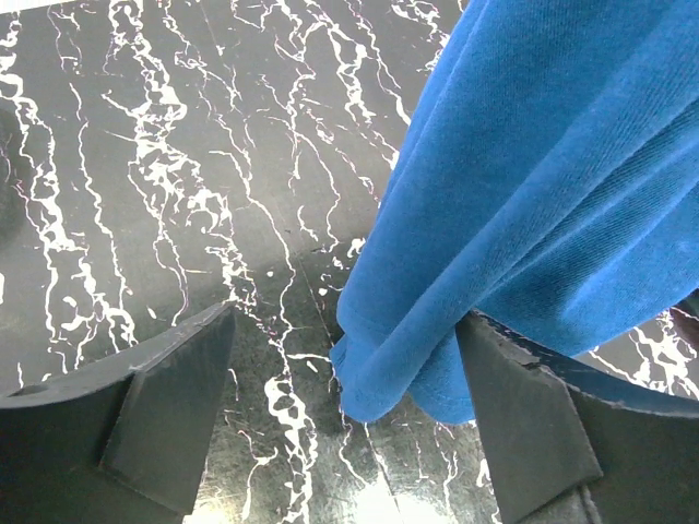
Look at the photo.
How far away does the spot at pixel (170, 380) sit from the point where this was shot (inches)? 4 in
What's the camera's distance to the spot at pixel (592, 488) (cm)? 7 cm
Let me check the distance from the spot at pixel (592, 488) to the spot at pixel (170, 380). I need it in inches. 3 in
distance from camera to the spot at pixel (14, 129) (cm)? 42 cm
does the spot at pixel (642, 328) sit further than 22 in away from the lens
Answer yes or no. no
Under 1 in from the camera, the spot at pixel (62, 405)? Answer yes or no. no
